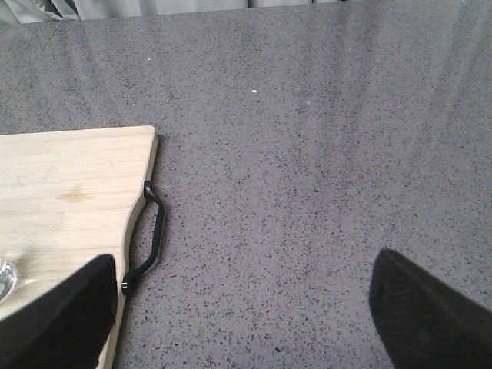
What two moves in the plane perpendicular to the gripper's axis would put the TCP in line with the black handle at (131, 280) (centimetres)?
The in-plane displacement from the gripper axis to the black handle at (131, 280) amounts to 9.1 cm left and 11.0 cm down.
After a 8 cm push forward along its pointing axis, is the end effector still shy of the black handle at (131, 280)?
yes
